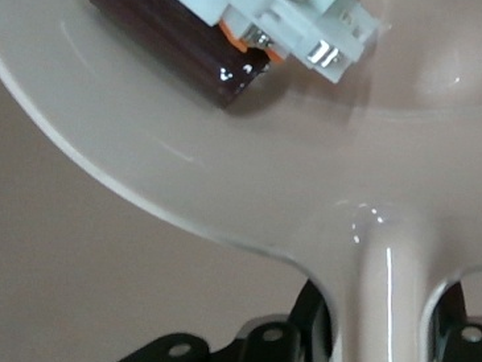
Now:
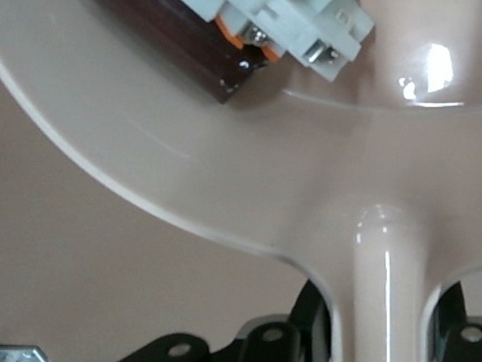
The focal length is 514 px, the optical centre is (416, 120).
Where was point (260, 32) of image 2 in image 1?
moved
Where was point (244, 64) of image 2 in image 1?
moved
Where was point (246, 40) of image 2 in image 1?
moved
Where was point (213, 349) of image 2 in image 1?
on the gripper
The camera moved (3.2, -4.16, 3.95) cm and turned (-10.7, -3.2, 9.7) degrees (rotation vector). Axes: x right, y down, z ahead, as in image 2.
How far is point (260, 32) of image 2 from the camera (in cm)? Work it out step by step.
In image 1: it moved, so can't triangulate
Estimated depth ≈ 15.6 cm
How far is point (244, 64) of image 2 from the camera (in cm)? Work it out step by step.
In image 1: it moved, so can't triangulate
Estimated depth ≈ 16.2 cm
